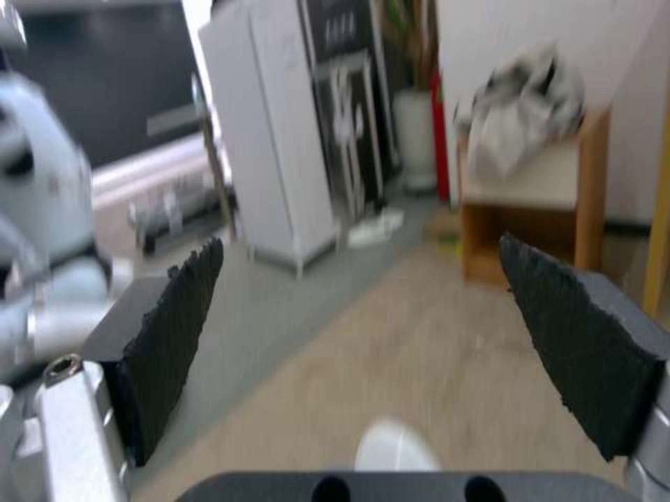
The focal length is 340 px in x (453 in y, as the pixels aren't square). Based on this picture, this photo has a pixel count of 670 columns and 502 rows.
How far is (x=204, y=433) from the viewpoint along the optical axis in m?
1.04

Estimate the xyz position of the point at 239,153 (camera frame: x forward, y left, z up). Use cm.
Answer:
(178.4, 51.6, 39.3)

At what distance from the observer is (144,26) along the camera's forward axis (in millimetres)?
4327

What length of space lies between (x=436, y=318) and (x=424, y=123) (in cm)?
110.7

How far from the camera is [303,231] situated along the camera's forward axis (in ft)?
5.59

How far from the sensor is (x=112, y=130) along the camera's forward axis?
4.25 m

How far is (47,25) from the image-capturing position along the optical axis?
3.78 m

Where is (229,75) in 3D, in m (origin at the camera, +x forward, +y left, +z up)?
(1.597, 0.510, 0.630)

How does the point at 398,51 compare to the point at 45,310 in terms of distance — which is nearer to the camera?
the point at 45,310

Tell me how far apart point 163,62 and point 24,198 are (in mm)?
4323

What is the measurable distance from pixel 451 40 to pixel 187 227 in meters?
2.13

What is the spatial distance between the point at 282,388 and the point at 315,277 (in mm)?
597

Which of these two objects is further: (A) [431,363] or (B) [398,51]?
(B) [398,51]

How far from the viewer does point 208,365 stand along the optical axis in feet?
4.30

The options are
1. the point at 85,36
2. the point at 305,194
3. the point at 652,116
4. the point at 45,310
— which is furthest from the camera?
the point at 85,36

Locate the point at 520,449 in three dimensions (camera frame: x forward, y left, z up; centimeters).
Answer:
(79.3, -42.7, -34.6)

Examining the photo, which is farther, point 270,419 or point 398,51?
point 398,51

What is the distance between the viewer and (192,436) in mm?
1043

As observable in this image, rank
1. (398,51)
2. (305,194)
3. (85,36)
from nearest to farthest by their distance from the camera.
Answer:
(305,194) < (398,51) < (85,36)

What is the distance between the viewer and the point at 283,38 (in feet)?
4.88

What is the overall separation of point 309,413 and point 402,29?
1.77 meters

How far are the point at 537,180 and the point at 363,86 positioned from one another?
1.10 metres

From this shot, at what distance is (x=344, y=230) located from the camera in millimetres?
2012
